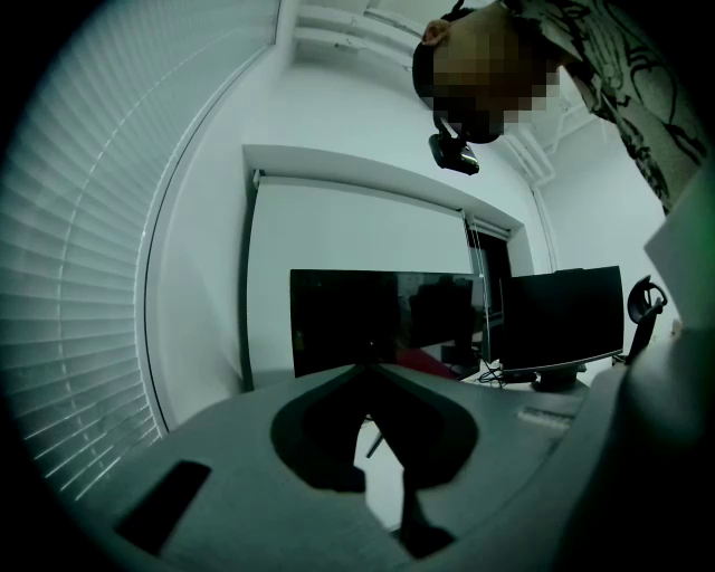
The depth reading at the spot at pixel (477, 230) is 114.3 centimetres.
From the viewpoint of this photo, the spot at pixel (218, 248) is 44.4 centimetres away.
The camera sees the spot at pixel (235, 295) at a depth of 59.0 centimetres.
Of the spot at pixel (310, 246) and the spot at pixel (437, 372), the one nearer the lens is the spot at pixel (437, 372).
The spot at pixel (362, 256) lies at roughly 74.0 centimetres from the camera.
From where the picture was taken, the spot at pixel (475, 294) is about 49.3 centimetres away.
